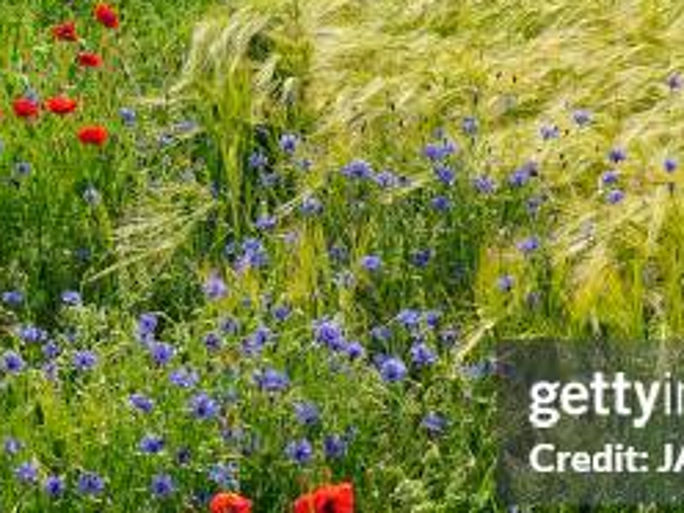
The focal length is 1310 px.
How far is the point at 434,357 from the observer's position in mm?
2491

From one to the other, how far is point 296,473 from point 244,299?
64cm

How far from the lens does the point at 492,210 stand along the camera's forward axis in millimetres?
3084

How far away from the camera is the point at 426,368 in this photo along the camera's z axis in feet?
8.72

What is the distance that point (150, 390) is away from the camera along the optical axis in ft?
8.10

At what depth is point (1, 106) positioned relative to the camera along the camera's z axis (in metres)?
4.10

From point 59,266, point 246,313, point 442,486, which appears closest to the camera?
point 442,486

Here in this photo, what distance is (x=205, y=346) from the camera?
2774mm

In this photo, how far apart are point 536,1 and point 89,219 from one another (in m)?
1.81

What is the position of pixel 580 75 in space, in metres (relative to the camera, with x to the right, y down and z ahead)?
(0.70, -0.53, 3.83)

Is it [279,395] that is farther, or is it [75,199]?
[75,199]

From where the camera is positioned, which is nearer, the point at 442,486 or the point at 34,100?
the point at 442,486

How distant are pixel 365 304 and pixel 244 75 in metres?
1.26

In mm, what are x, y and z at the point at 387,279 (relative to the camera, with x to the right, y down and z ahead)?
(104, 53, 2976)

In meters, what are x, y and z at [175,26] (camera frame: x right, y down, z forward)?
(-0.62, -0.86, 4.85)

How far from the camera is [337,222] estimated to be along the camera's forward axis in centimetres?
329

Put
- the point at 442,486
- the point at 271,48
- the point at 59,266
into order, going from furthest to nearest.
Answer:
1. the point at 271,48
2. the point at 59,266
3. the point at 442,486

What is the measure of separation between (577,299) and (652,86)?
1.29 m

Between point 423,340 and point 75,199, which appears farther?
point 75,199

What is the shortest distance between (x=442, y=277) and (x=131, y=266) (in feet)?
2.69

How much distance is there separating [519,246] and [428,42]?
1.44 m

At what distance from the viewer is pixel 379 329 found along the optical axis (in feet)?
8.52

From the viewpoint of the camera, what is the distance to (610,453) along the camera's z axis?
2.32m
